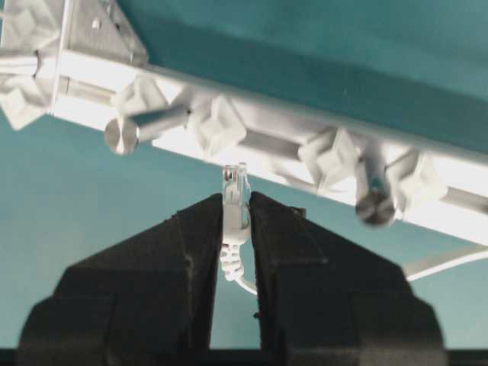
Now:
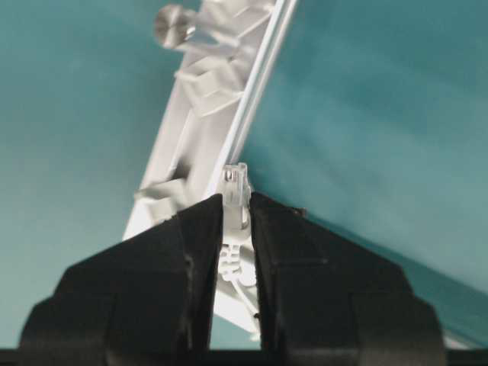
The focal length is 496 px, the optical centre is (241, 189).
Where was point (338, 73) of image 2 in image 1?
out of view
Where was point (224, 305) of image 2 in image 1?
[104, 117]
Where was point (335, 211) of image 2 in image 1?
[203, 18]
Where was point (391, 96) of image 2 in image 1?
out of view
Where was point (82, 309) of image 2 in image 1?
on the gripper
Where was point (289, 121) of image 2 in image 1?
out of view
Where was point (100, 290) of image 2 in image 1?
on the gripper
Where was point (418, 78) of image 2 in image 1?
out of view
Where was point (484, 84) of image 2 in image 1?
out of view
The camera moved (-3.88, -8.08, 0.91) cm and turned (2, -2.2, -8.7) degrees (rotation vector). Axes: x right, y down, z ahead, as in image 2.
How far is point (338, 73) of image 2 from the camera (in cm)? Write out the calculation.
In image 1: out of view, so can't triangulate
Estimated depth ~ 20.9 cm
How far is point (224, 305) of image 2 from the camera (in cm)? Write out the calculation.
In image 1: (104, 117)
Lens distortion: small
Corrected for the turn = (104, 117) rotated by (-2, 2.2, 8.7) degrees = (136, 117)
Shift in y = 117 - 305 = -188 px
Pixels from centre = 117 - 189 = -72 px
Depth = (focal length * move down - pixels from centre * move ahead) / shift = (496 * (-8.08) - (-72) * 0.91) / (-188) = (-4007.68 - (-65.52)) / (-188) = -3942.16 / (-188) = 21.0 cm
